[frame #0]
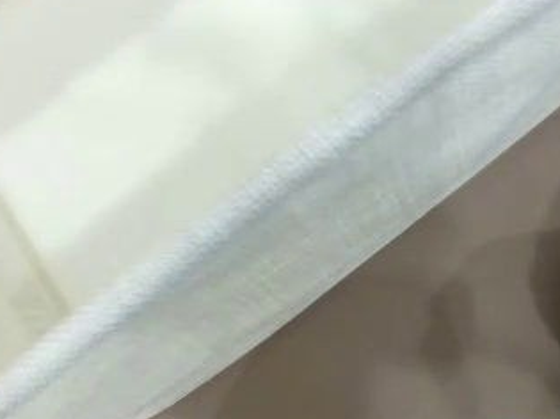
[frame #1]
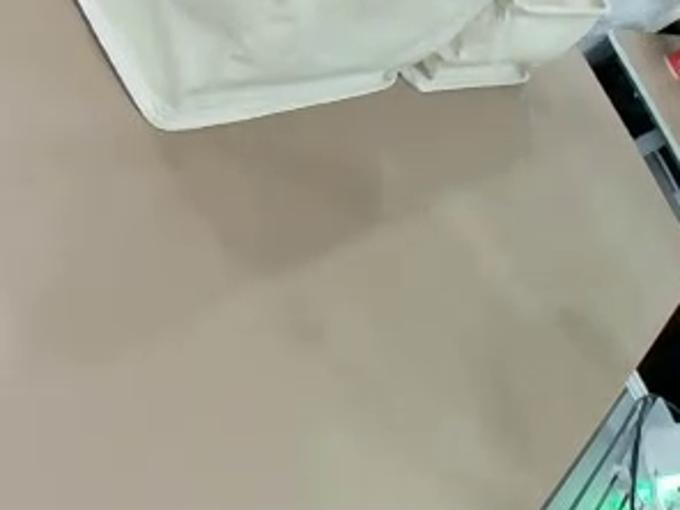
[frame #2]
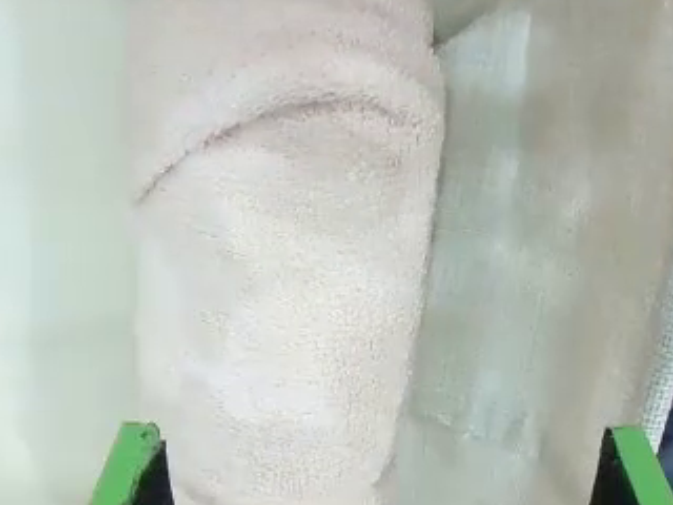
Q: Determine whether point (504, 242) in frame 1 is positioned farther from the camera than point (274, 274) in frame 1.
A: Yes
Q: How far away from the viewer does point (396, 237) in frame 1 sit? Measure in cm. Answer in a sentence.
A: The camera is 56.4 centimeters from point (396, 237) in frame 1.
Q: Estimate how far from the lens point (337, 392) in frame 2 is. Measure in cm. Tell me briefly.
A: Maybe 17.5 centimeters.
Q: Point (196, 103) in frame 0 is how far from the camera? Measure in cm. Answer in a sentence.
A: It's about 26.5 centimeters away.
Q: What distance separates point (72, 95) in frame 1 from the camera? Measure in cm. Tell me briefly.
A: Roughly 40.9 centimeters.
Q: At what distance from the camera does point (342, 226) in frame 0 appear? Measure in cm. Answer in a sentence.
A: It's about 16.6 centimeters away.
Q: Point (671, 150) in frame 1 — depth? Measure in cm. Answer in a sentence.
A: It's roughly 196.4 centimeters from the lens.
